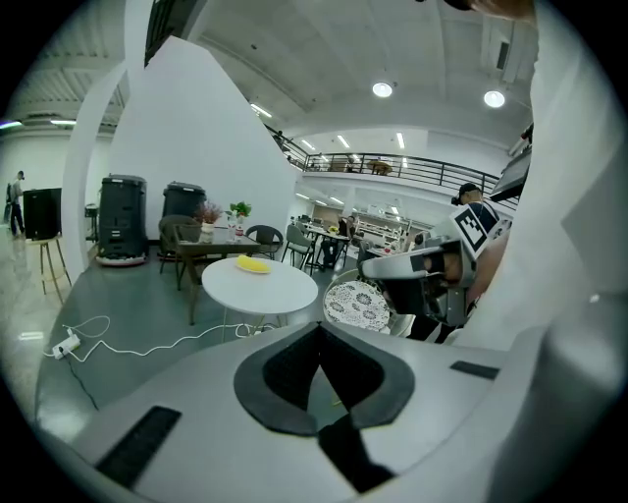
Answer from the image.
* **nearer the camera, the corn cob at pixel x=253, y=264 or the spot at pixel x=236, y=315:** the corn cob at pixel x=253, y=264
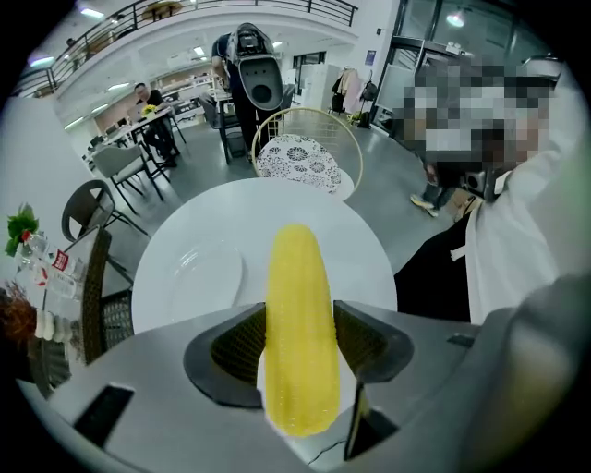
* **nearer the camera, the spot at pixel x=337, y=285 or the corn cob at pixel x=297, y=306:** the corn cob at pixel x=297, y=306
